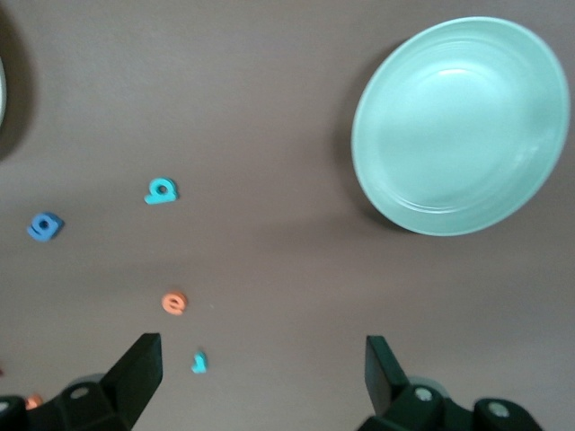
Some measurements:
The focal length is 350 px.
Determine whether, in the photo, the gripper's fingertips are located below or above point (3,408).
above
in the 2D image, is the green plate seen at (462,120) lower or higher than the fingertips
higher
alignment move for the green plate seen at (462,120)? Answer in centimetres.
right by 18.0cm, up by 13.2cm
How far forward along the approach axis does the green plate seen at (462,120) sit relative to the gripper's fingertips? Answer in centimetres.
18.7cm
